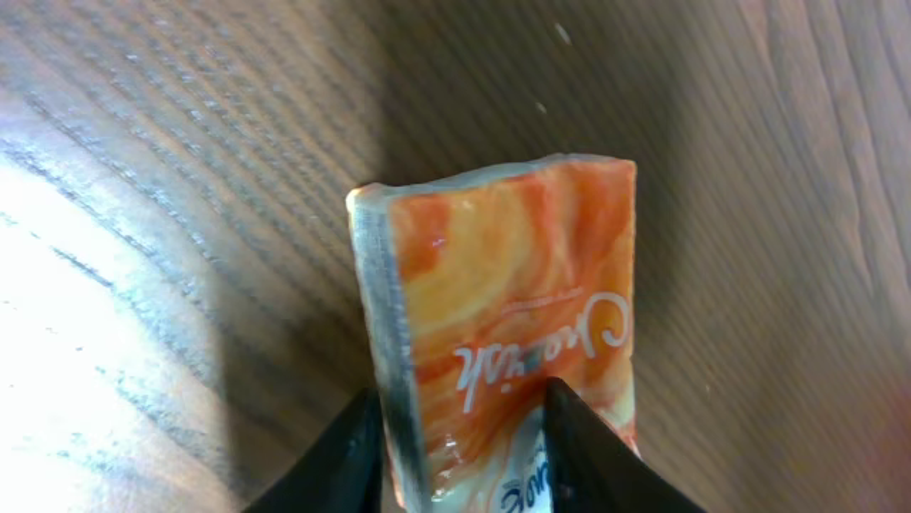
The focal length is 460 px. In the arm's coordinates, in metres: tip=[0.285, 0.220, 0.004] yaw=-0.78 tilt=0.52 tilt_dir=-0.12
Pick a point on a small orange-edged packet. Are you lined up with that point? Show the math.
Small orange-edged packet: pixel (494, 247)
Spot straight below the gripper: (450, 423)
Gap right in the image: about 0.002 m
Gap up in the image: about 0.037 m
Image right, in the arm's axes = (cos(yaw), sin(yaw)) = (cos(-0.78), sin(-0.78)) = (0.711, -0.703)
Image up, in the arm's axes = (-sin(yaw), cos(yaw)) = (0.703, 0.711)
Move = gap right * image right + gap up * image up = 0.002 * (0.711, -0.703) + 0.037 * (0.703, 0.711) = (0.027, 0.025) m
Target = tip + move = (0.285, 0.220) + (0.027, 0.025) = (0.312, 0.245) m
Length of the move = sqrt(0.027^2 + 0.025^2) = 0.037 m
Lined up (within 0.02 m)? 0.037 >= 0.02, so no
